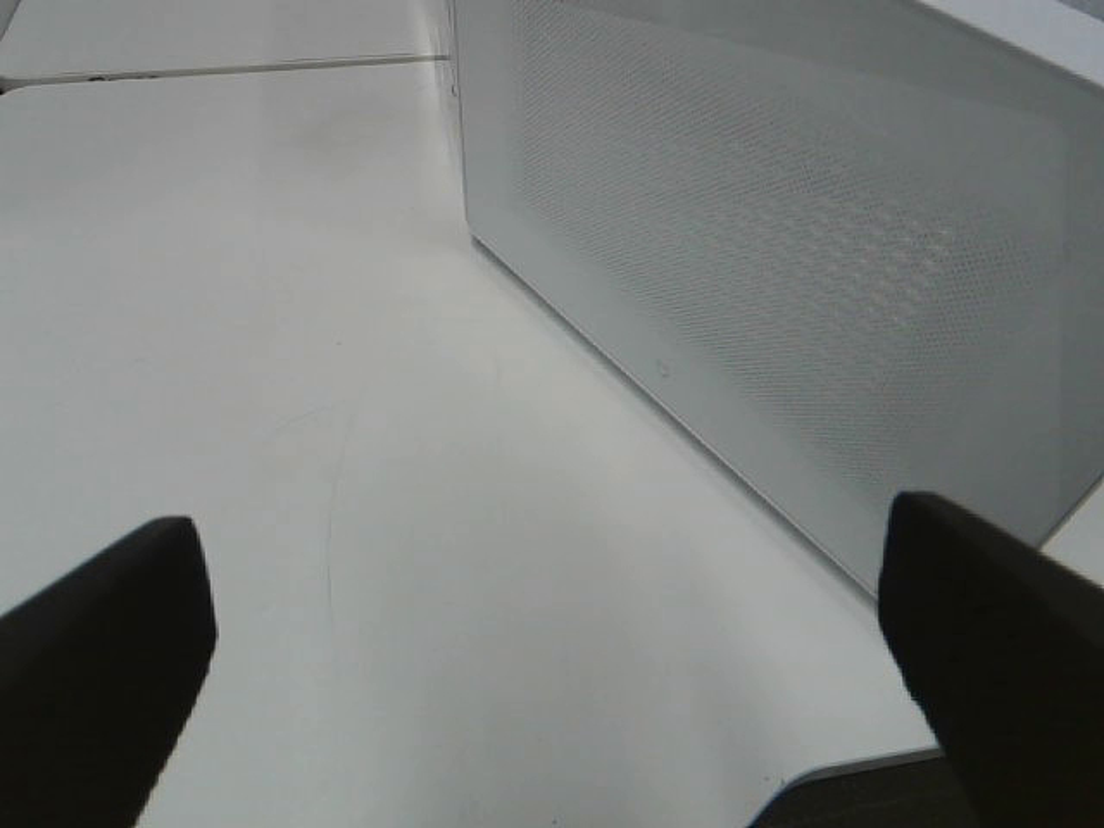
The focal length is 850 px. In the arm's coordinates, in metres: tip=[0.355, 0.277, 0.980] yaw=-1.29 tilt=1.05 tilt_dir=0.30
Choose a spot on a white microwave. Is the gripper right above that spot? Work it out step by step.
White microwave: at (815, 214)
Spot straight below the gripper: below the picture
Gap right in the picture: about 0.089 m
Gap up in the picture: about 0.172 m
Picture right, in the arm's axes = (cos(yaw), sin(yaw)) = (cos(-1.29), sin(-1.29)) = (0.277, -0.961)
Picture up, in the arm's axes = (-sin(yaw), cos(yaw)) = (0.961, 0.277)
Move = gap right * picture right + gap up * picture up = 0.089 * (0.277, -0.961) + 0.172 * (0.961, 0.277) = (0.190, -0.038) m
Target = tip + move = (0.355, 0.277) + (0.190, -0.038) = (0.545, 0.239) m
Length of the move = sqrt(0.190^2 + (-0.038)^2) = 0.194 m
Lined up (within 0.02 m)? 0.194 >= 0.02, so no
